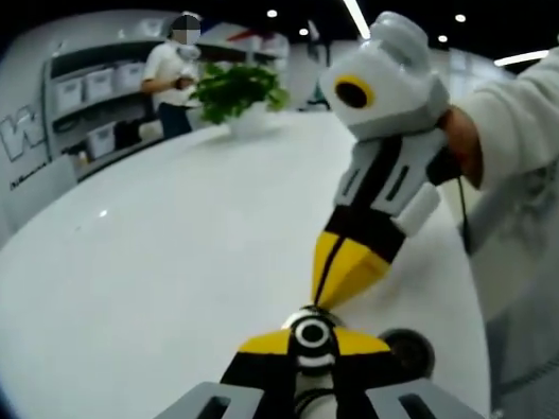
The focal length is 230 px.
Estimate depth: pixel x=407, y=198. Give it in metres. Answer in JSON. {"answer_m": 0.108}
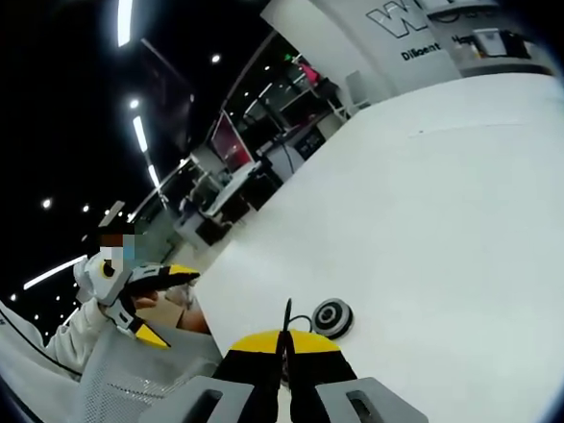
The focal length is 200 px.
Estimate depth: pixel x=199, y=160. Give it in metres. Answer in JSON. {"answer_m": 4.293}
